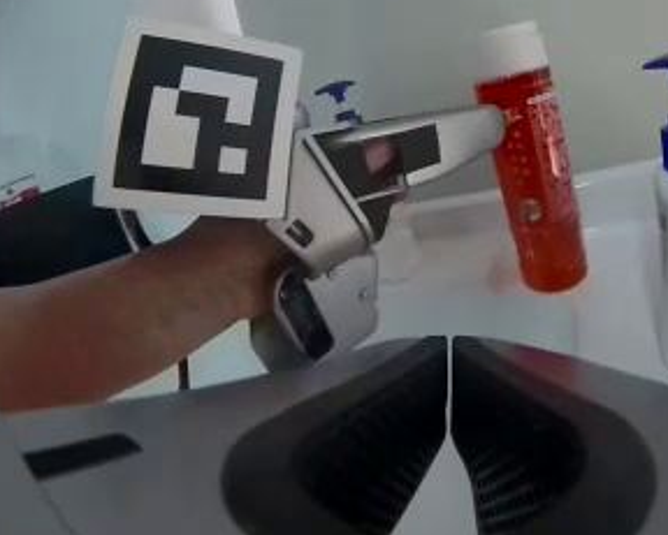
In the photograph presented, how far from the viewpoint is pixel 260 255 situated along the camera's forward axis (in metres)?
0.181

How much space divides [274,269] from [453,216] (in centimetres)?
25.5

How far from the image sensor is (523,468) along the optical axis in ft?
0.258

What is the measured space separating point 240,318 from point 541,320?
0.666ft

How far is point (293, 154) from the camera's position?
0.133 m

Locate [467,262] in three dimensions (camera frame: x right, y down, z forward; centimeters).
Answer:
(12.8, 0.0, 33.3)

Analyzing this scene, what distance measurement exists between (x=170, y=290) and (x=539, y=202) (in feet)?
0.744

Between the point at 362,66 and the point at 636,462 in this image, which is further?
the point at 362,66

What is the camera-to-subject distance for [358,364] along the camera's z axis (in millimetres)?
104

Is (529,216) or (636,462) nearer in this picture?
(636,462)

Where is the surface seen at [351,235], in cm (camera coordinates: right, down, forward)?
(0.7, -1.3, 14.6)

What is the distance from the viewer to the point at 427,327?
0.977ft

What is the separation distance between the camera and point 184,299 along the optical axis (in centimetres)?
18.3

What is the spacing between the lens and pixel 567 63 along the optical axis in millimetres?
308

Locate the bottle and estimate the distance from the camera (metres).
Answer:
[529,170], 0.202 metres

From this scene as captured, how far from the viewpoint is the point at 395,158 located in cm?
15.7

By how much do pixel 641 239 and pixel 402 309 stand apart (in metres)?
0.228

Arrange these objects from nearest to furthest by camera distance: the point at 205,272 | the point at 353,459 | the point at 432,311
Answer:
the point at 353,459 → the point at 205,272 → the point at 432,311
